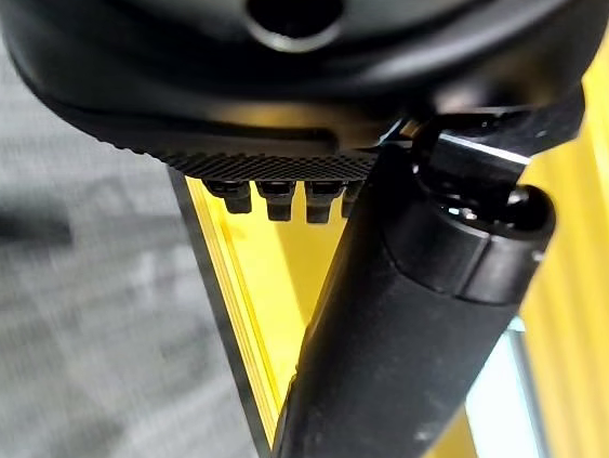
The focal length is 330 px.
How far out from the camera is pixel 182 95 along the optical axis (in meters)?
0.058

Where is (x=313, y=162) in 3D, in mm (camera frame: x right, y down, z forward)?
(2, -18, 90)

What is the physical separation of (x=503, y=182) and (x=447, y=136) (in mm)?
17

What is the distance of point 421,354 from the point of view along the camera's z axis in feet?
0.267

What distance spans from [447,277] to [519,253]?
15 mm

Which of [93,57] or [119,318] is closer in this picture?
[93,57]

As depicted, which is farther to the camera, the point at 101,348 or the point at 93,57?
the point at 101,348

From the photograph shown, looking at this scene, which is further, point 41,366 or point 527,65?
point 41,366

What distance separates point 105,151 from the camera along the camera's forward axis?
581mm

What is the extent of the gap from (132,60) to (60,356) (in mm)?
628

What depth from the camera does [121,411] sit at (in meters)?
0.560

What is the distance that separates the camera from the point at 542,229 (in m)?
0.071

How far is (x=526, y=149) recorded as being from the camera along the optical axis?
0.068 meters

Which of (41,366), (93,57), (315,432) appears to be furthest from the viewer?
(41,366)

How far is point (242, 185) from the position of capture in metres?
0.140

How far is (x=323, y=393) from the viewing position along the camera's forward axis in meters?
0.094

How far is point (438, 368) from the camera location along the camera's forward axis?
0.082 m

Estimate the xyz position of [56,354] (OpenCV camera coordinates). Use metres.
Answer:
(-0.390, 0.197, 0.512)

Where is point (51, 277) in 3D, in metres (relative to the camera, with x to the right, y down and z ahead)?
(-0.400, 0.077, 0.518)

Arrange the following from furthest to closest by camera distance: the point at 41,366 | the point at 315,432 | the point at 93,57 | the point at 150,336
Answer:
the point at 150,336 → the point at 41,366 → the point at 315,432 → the point at 93,57

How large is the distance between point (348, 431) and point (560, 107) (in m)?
0.093

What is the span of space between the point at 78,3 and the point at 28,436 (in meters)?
0.670

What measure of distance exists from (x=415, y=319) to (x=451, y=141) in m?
0.042
